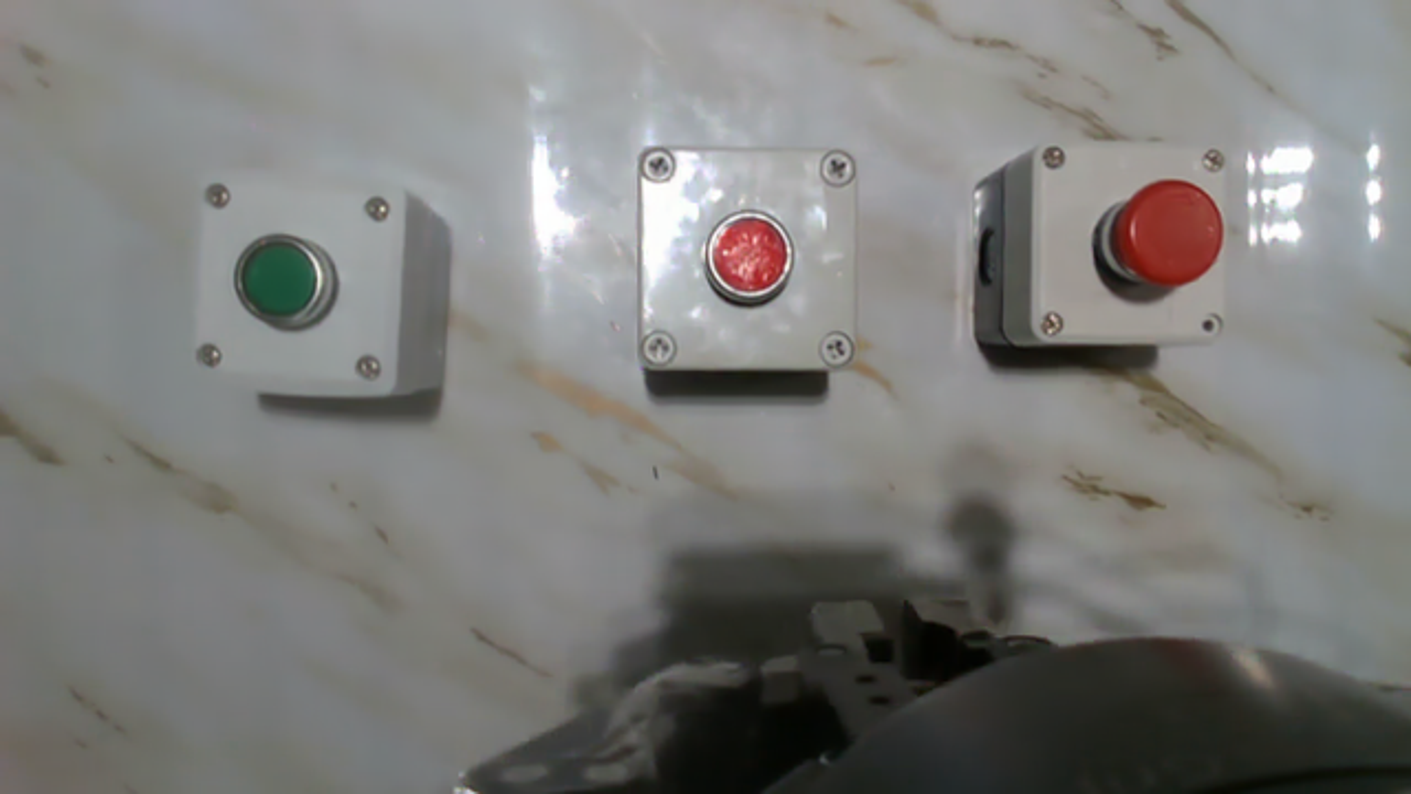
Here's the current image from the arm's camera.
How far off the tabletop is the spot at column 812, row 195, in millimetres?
It's 83 mm up.
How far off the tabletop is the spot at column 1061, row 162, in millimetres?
It's 68 mm up.
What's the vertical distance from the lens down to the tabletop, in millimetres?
The camera is at 415 mm.
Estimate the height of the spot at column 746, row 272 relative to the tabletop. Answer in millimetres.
It's 95 mm up.
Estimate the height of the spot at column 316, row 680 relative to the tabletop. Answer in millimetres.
It's 0 mm up.
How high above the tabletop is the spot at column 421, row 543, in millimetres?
Its height is 0 mm.
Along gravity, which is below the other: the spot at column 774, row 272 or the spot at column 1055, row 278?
The spot at column 1055, row 278 is lower.
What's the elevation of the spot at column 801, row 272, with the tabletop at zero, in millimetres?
Its height is 83 mm.
